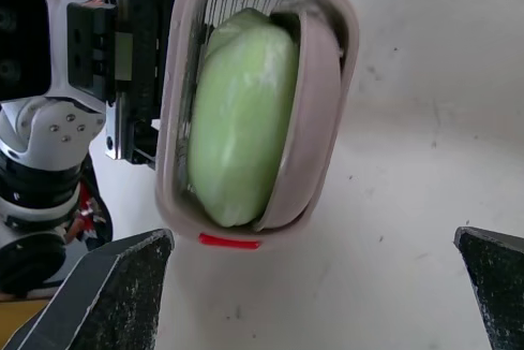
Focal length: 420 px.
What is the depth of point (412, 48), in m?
0.19
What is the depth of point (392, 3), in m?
0.21
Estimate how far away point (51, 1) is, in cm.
16.2
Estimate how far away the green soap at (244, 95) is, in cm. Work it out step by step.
True span: about 4.7 cm
Opposite edges: (219, 224), (259, 25)
Span in the image = sqrt((259 - 219)^2 + (224 - 25)^2) = 203 px
Depth = focal length * true span / span in the image = 420 * 4.7 / 203 = 9.7 cm
